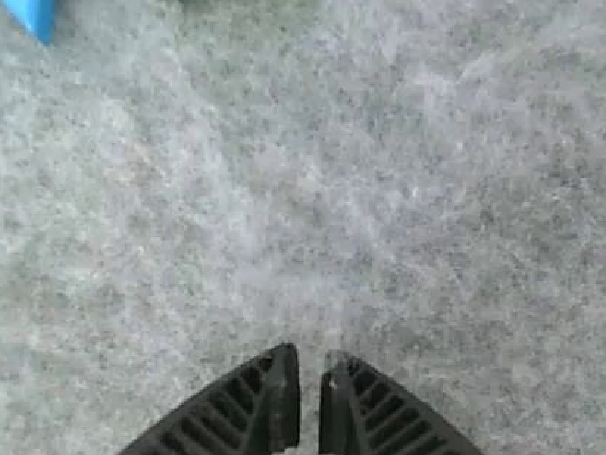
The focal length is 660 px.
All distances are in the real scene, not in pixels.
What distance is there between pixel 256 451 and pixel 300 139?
6.4 cm

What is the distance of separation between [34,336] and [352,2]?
0.093 m

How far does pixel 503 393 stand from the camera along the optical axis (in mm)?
137

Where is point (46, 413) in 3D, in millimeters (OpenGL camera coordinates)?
(-49, -35, -129)

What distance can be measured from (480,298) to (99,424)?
0.081m

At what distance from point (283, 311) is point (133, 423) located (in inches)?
1.42

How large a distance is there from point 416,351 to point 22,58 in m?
0.098

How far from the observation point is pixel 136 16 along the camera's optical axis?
138 mm

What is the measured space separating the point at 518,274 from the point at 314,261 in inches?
1.75

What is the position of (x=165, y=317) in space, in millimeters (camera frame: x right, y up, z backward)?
(-27, -18, -133)

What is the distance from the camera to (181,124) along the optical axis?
0.137 meters

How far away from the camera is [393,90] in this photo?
0.463 feet

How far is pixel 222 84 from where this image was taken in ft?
0.453

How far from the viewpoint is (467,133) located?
142mm

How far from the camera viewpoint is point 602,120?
0.145m

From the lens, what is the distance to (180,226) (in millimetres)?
135

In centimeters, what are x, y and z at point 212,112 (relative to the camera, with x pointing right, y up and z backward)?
(-1.8, 2.3, -13.7)

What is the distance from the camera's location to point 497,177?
0.141 m
